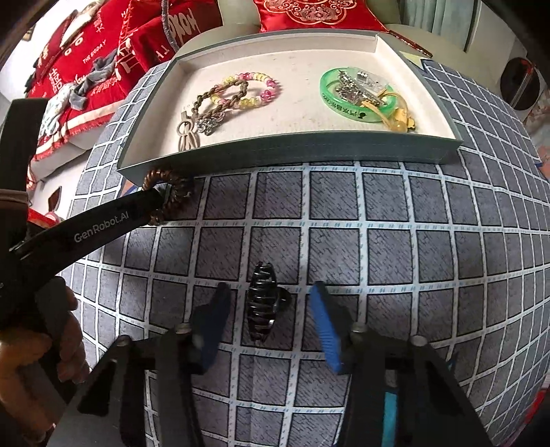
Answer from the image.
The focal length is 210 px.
Tell me which of the spot at (359, 286) and the spot at (201, 274) is more distant from the lens. Use a full sentence.
Seen from the camera, of the spot at (359, 286) and the spot at (201, 274) the further one is the spot at (201, 274).

How far apart are the spot at (373, 119) and the checked tabletop @ (413, 241) in real space, point to point? Answer in m. No need to be exact. Use a full sentence.
The spot at (373, 119) and the checked tabletop @ (413, 241) are 0.11 m apart.

The spot at (156, 90) vs the checked tabletop @ (413, 241): is the first one farther from the camera?
Yes

Given the spot at (428, 238) and the spot at (373, 119), return the one farther from the camera. Use a full sentence.
Of the spot at (428, 238) and the spot at (373, 119), the one sitting further away is the spot at (373, 119).

Quick one: depth of the spot at (157, 221)? Answer in m. No need to be exact. Use a full sentence.
In camera coordinates, the spot at (157, 221) has a depth of 0.16 m.

I'd like to know the distance between the spot at (428, 238) and the spot at (201, 274). Answer in m. No need to be exact. Use a full sentence.
The actual distance between the spot at (428, 238) and the spot at (201, 274) is close to 0.16 m.

The spot at (388, 176) — depth? Answer in m. No need to be exact. Use a full sentence.
From the look of it, the spot at (388, 176) is 0.14 m from the camera.

